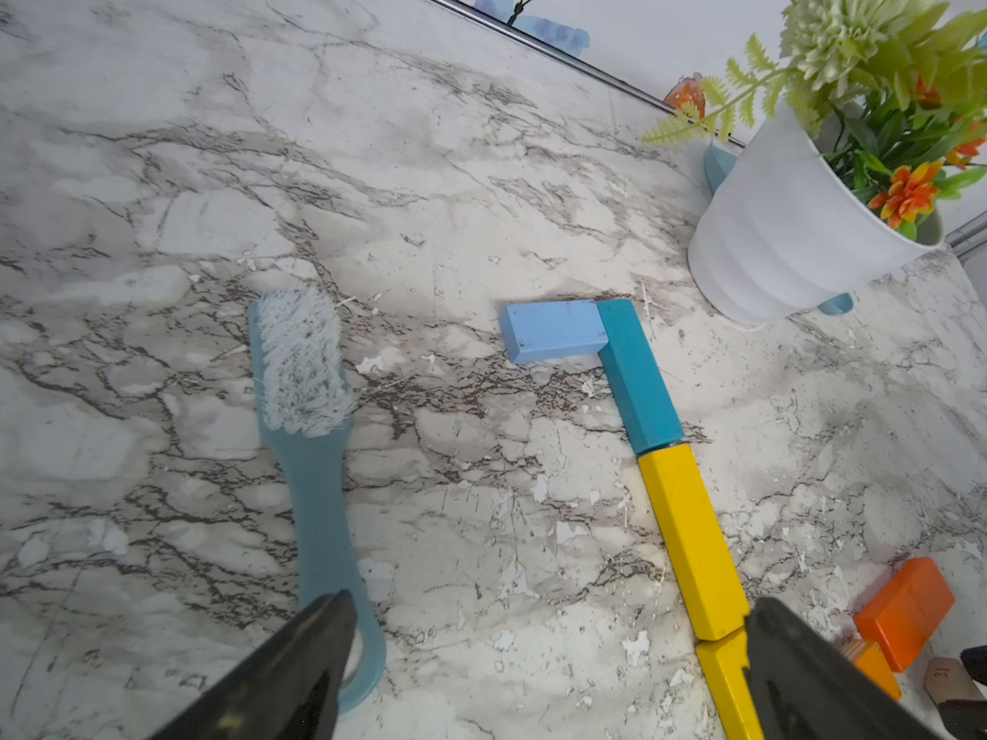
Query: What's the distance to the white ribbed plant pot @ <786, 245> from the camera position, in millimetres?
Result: Approximately 256 millimetres
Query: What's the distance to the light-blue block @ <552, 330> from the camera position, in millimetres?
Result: Approximately 237 millimetres
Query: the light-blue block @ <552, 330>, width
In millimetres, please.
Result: Approximately 31 millimetres
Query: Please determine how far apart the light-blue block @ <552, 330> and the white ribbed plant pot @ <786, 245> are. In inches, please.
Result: Approximately 6.1 inches
